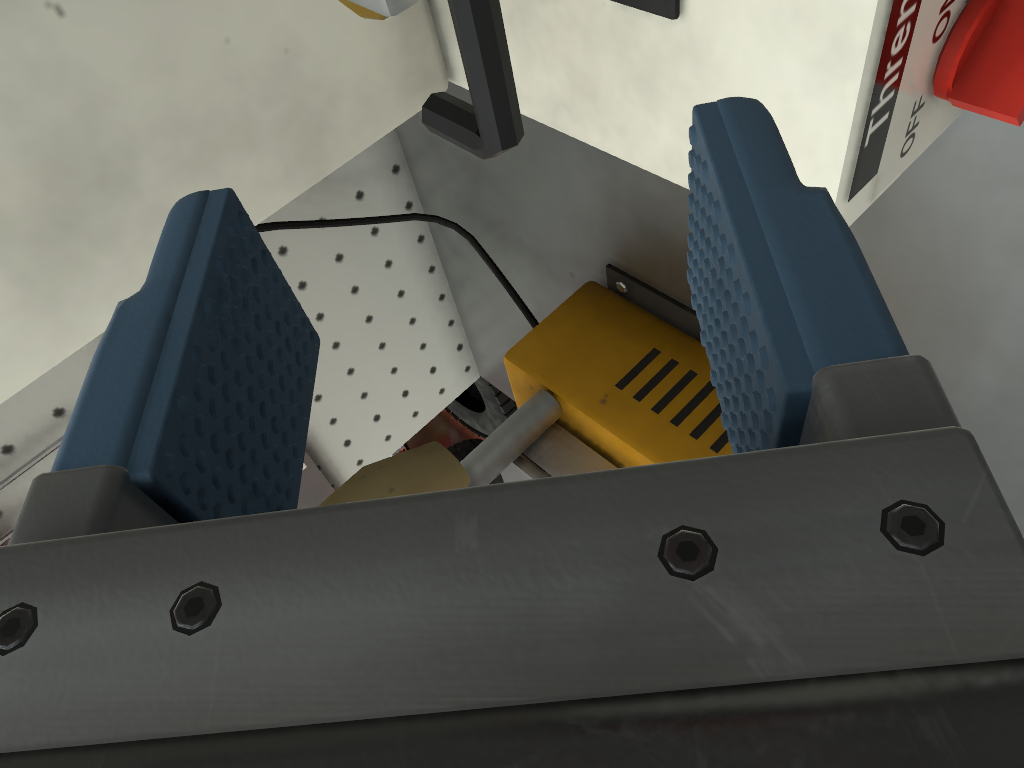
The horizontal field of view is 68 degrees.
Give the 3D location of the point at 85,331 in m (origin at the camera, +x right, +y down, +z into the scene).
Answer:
(-0.187, -0.023, 0.334)

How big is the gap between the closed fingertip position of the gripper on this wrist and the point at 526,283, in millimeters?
671

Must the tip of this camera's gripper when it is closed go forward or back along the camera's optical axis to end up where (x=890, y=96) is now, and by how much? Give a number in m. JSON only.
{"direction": "forward", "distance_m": 0.127}

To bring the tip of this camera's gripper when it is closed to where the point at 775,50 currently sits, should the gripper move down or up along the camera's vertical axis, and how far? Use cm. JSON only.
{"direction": "up", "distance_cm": 8.6}

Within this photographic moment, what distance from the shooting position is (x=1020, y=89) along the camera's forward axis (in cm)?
26.0

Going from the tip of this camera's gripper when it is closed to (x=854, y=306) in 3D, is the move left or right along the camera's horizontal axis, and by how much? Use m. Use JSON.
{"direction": "right", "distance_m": 0.043}

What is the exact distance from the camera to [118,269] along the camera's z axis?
0.330 metres

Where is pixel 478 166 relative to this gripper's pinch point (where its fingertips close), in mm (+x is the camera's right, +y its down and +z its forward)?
(-26, -177, 576)

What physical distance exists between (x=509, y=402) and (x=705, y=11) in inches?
76.28

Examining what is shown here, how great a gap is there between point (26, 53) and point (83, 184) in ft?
0.167

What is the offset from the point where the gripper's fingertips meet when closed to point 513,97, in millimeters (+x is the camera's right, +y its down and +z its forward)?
(6, -49, 68)

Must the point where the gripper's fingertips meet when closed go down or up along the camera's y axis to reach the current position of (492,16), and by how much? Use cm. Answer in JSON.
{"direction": "up", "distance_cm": 6.1}

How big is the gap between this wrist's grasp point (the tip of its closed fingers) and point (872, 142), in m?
0.199

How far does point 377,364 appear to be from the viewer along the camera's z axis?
37.22 inches

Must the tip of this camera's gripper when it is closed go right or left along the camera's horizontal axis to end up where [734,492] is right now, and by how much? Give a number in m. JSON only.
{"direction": "right", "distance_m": 0.025}

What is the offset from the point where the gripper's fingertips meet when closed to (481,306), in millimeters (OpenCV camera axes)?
(-32, -70, 801)

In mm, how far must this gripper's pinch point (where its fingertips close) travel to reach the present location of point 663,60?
200

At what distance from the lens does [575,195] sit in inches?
24.37

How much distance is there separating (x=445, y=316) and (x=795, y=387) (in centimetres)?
92.3

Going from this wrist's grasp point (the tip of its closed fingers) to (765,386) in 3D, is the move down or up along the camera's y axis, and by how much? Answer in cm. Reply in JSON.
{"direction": "down", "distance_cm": 2.5}
